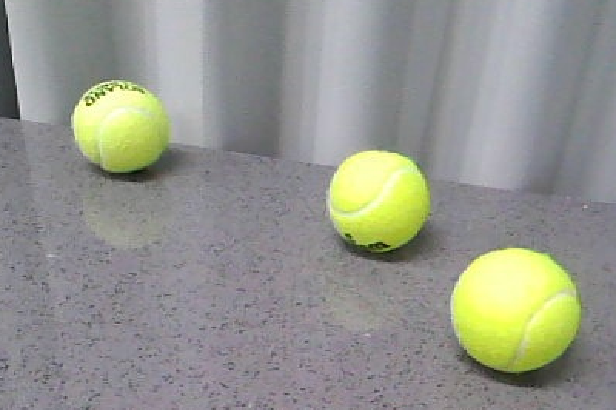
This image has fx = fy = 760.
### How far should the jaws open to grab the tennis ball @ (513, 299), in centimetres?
6.5 centimetres

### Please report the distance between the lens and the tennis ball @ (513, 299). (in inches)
15.1 inches

